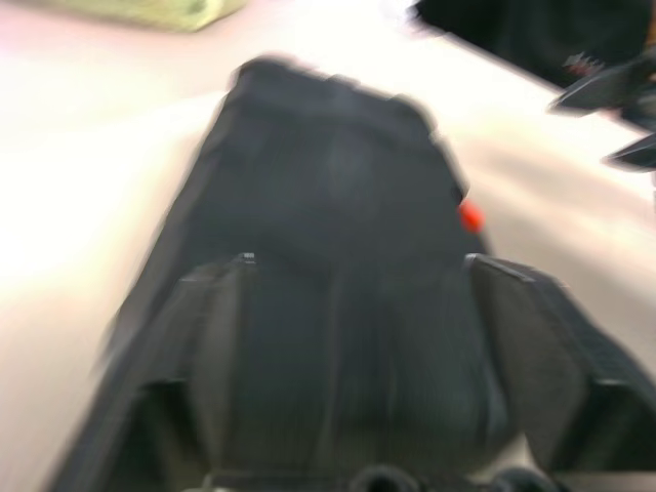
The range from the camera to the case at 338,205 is 18 cm.
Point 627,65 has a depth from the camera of 27 cm.
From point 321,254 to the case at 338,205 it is 3 cm.
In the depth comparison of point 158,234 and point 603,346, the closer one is point 603,346.
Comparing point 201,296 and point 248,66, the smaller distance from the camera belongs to point 201,296.
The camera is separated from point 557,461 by 7 cm.
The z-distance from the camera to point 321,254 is 15 cm.
